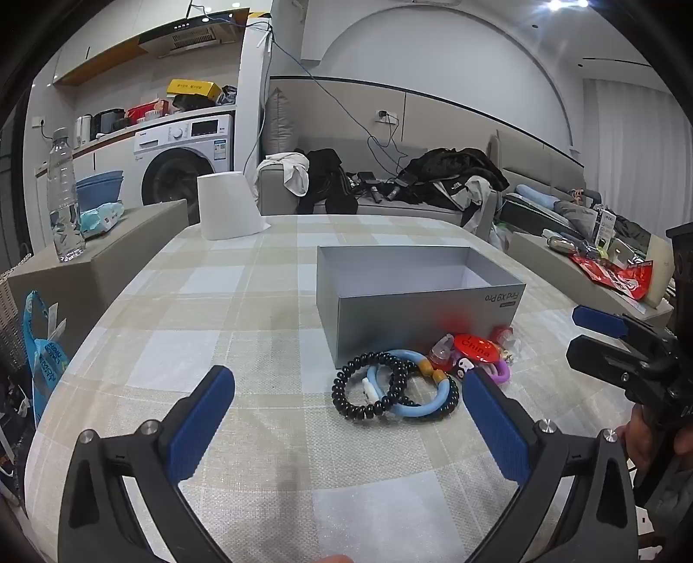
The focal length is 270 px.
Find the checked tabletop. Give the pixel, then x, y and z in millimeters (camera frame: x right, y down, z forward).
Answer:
(182,329), at (-157, 32, 220)

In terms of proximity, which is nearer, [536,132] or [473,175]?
[473,175]

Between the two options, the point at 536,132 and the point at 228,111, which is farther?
the point at 536,132

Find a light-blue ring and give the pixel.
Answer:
(412,383)

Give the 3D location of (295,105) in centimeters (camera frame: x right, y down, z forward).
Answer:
(-35.2, -132.2, 148.4)

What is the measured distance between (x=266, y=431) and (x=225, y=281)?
217 millimetres

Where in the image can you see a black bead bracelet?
[368,386]

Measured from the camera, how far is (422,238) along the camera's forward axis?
0.52m

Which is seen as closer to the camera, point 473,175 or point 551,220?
point 473,175

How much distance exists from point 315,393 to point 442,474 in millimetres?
102

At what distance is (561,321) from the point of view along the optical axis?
0.28 m

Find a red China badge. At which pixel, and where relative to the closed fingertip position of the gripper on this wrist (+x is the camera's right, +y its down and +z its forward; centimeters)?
(477, 347), offset (10.5, 0.6, 6.3)

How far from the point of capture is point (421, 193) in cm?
141.9

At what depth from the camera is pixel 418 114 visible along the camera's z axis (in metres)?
1.68

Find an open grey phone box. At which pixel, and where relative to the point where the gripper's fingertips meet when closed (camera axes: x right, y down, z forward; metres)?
(416,299), offset (0.050, -0.032, 0.055)

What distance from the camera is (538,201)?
5.507 feet

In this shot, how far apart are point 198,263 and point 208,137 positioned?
3.785 ft

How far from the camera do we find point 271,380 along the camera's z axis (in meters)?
0.18

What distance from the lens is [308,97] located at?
4.845 ft

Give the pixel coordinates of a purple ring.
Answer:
(500, 373)

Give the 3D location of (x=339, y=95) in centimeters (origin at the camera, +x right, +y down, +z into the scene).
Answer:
(-4.7, -143.0, 151.7)

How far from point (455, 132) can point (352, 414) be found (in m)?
2.35

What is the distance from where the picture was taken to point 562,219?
1406 millimetres
